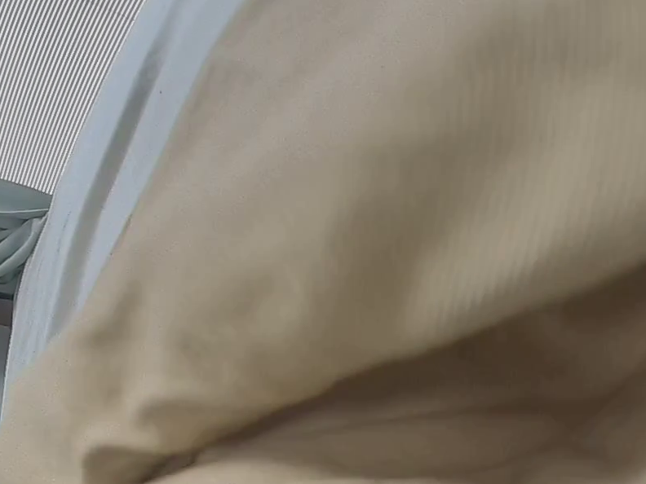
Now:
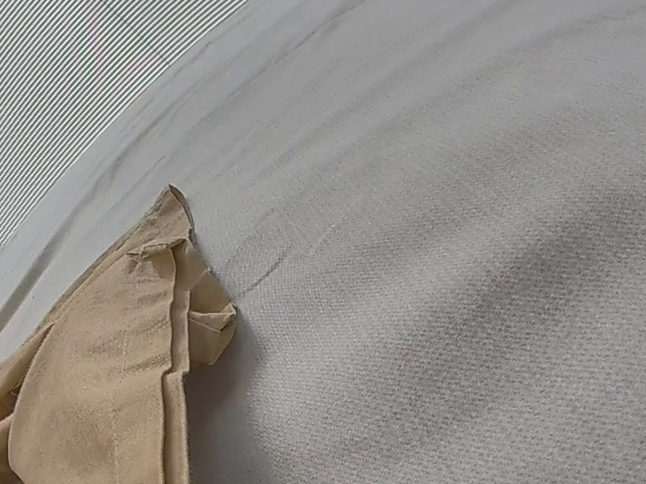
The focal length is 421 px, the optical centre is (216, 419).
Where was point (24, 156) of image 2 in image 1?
[55, 82]
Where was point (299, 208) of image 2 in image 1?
out of view
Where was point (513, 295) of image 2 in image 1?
out of view
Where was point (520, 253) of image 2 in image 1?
out of view
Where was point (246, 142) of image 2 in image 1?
out of view
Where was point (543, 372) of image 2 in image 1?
out of view
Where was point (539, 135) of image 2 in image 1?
out of view
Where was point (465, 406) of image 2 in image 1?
out of view
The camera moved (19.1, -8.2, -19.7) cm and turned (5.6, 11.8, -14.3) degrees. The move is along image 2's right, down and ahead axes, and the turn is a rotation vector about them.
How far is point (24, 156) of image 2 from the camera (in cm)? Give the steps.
Same point in image 1: (55, 82)
Lens distortion: too large to triangulate
Estimated depth: about 100.9 cm
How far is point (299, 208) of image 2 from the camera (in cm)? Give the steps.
Same point in image 1: out of view, so can't triangulate
Estimated depth: about 20.2 cm
